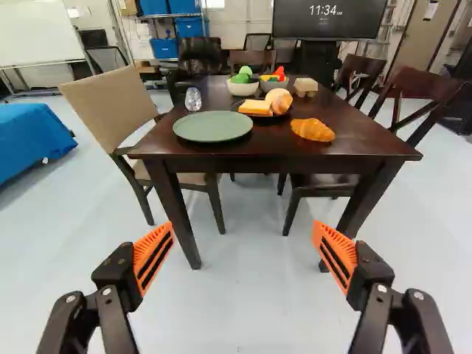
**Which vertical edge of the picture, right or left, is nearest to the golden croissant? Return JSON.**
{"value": "right"}

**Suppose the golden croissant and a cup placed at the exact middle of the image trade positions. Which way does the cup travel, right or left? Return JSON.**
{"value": "right"}

